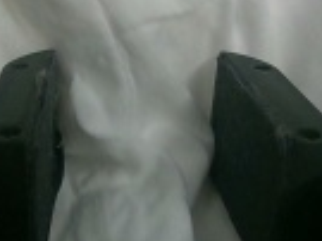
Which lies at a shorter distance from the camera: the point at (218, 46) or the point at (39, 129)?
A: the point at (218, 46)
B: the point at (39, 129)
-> B
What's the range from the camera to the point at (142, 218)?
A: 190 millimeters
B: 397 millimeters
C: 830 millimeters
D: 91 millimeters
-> D
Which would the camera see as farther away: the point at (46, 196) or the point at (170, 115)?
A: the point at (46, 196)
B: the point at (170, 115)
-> B
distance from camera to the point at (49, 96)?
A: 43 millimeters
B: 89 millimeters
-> B
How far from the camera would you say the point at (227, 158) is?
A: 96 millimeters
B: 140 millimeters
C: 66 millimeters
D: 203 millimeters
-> A
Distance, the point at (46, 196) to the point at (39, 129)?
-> 11 millimeters.
